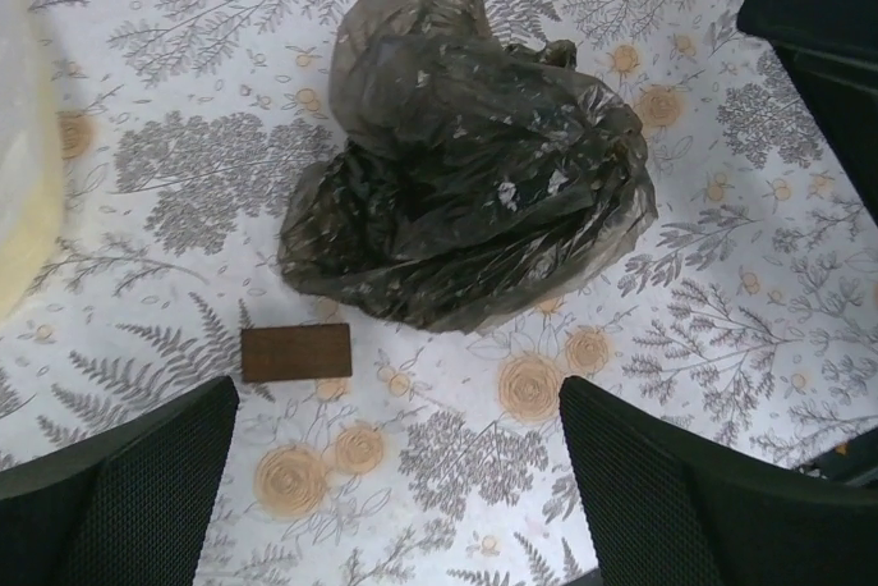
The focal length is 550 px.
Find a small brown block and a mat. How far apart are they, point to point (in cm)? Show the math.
Small brown block: at (295, 352), depth ≈ 30.1 cm
Mat: at (399, 390), depth ≈ 31.6 cm
Gap across the image ≈ 6.1 cm
Depth gap = 31.6 - 30.1 = 1.5 cm
Total distance = √(gap across the image² + depth gap²) = √(6.1² + 1.5²) = 6.3 cm
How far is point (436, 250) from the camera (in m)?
0.237
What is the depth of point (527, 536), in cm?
31.1
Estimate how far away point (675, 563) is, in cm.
9.0
